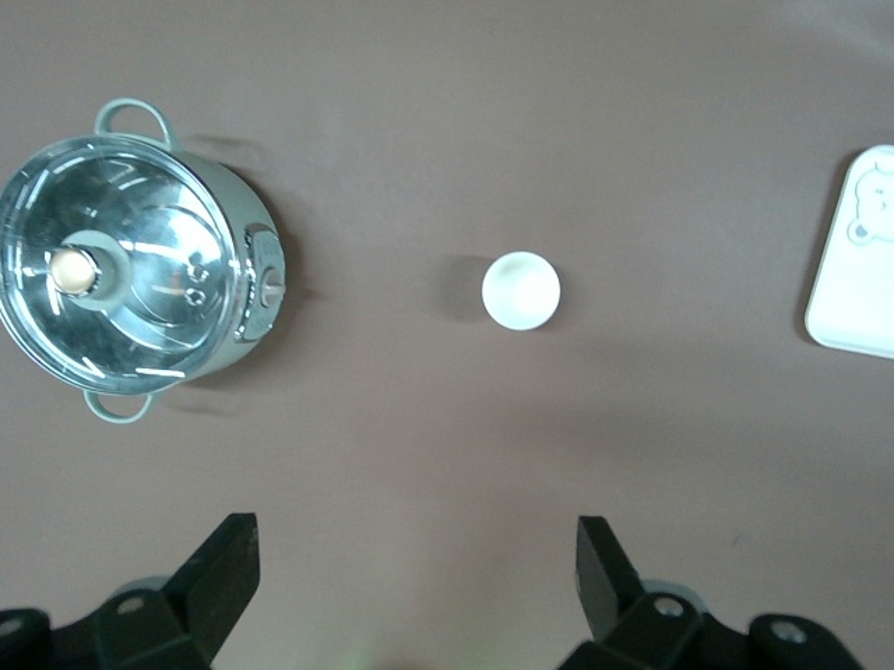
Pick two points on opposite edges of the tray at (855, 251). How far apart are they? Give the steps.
Physical span ≈ 20.4 cm
Edge pixels: (848, 166), (848, 351)
Span in pixels = 351 - 166 = 185 px
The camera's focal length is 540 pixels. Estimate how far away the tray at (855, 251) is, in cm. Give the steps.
Depth = focal length · physical span / span in pixels = 540 · 20.4 / 185 = 59.5 cm
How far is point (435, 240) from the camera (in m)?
0.62
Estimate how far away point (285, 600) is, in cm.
69.3
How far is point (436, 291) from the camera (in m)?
0.63
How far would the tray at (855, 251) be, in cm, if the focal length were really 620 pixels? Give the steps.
Depth = focal length · physical span / span in pixels = 620 · 20.4 / 185 = 68.4 cm
